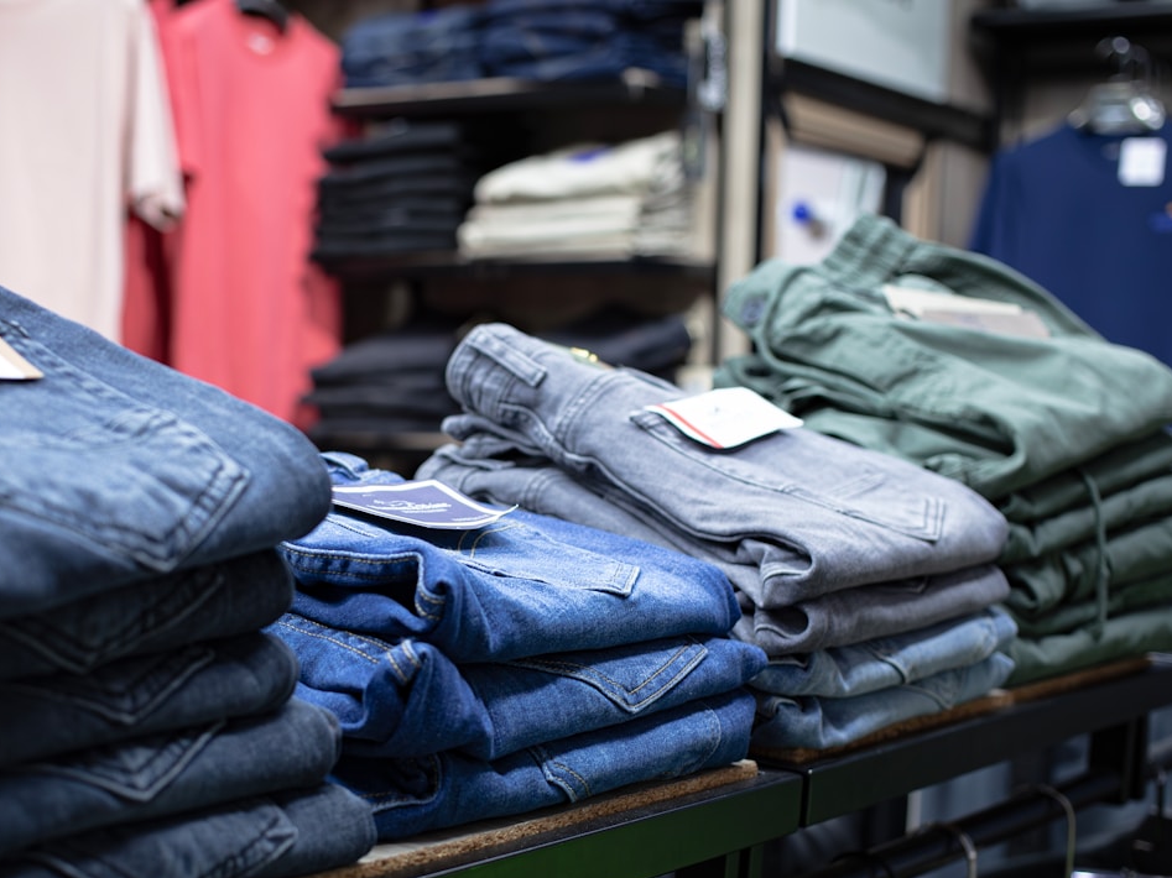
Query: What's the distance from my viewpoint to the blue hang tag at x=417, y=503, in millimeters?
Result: I'd estimate 1192 mm.
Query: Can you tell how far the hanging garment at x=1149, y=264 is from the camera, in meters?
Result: Approximately 3.663 m.
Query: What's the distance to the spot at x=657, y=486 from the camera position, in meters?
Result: Its depth is about 1.314 m.
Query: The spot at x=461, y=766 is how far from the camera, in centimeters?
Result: The depth is 107.3 cm.
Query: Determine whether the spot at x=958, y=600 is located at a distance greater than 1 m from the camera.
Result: Yes.
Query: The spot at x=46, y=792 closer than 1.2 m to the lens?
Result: Yes.
